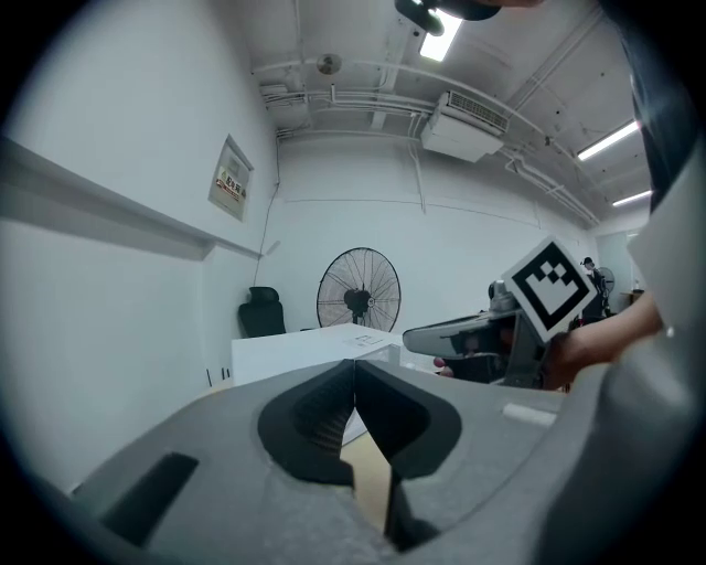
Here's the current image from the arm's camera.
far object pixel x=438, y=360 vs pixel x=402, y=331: Pixel x=402, y=331.
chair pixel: x=264, y=312
